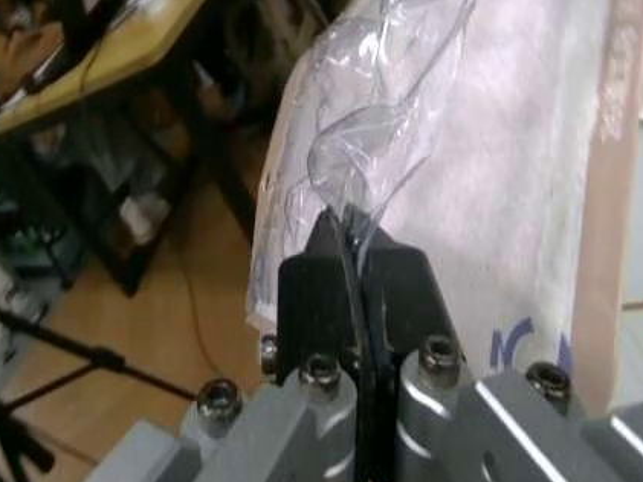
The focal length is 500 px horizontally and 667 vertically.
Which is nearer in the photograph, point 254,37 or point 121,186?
point 121,186

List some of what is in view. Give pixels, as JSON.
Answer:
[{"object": "packet", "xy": [495, 156]}]

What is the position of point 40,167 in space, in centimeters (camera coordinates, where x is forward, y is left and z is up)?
(177.6, 105.1, 20.9)

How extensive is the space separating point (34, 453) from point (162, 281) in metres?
1.186

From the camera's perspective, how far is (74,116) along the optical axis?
4.601 feet

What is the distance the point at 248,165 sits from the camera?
2.134 meters

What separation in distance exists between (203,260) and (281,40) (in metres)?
0.875

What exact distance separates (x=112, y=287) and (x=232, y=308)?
79.7cm

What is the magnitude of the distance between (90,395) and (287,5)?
158.2 centimetres

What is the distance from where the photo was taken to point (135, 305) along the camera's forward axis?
80.35 inches

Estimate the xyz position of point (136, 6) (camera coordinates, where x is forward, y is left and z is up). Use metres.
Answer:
(1.518, 0.585, 0.559)

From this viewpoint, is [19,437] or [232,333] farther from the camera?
[232,333]

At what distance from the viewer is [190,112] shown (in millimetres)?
1235

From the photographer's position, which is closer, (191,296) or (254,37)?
(191,296)

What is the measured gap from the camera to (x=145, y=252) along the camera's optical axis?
7.020ft

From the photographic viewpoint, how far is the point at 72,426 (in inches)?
69.56

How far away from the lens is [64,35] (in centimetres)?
143.4

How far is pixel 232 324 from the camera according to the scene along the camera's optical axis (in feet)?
5.529
